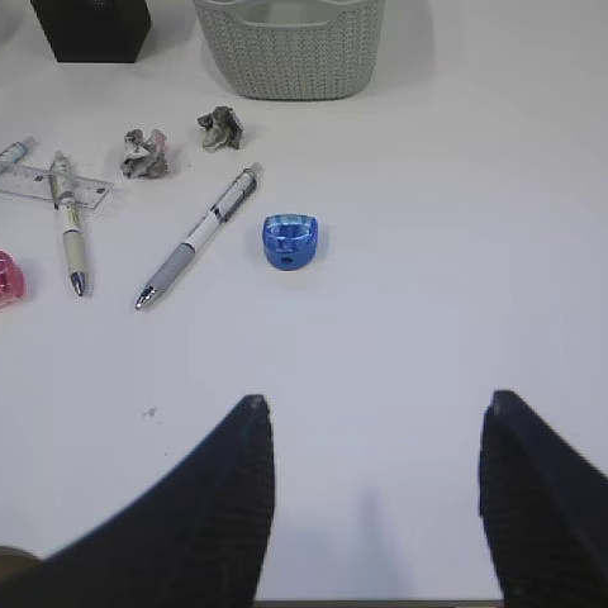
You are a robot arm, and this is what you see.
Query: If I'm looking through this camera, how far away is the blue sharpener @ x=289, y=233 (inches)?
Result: About 16.8 in from the camera.
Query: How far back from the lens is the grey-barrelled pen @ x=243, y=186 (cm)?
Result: It's about 46.3 cm away.
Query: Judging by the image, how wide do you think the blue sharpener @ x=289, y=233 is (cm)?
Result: Roughly 3.5 cm.
